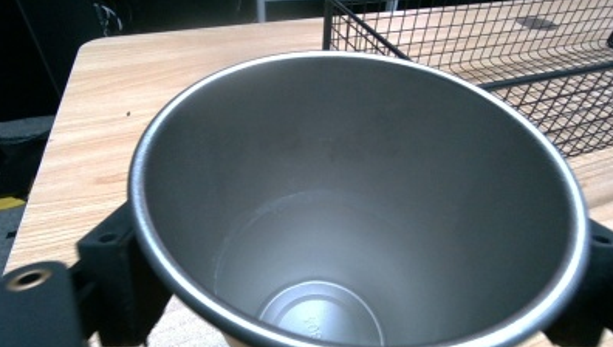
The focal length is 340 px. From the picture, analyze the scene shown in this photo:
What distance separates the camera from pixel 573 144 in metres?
0.257

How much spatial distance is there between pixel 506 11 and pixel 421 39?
0.628ft

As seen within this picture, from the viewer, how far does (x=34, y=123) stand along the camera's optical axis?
1.320m

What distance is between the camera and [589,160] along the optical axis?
0.245 metres

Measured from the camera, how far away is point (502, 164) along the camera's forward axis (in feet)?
0.249

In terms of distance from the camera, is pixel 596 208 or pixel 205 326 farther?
pixel 596 208

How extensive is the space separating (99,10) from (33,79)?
0.421 m

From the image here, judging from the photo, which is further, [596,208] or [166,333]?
[596,208]

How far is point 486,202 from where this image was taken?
0.263 ft

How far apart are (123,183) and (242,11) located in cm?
189.1

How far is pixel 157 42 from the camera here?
1.186 feet

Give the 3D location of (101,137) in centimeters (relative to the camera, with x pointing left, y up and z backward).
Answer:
(15.2, 2.7, -24.4)

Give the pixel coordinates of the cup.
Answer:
(359, 209)

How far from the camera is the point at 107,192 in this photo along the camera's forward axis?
0.206m

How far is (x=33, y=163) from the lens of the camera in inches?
44.38

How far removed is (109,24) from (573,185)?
5.805 ft

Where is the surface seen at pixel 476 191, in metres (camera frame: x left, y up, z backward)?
(-0.041, -0.004, -0.083)

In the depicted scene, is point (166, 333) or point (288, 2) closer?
point (166, 333)
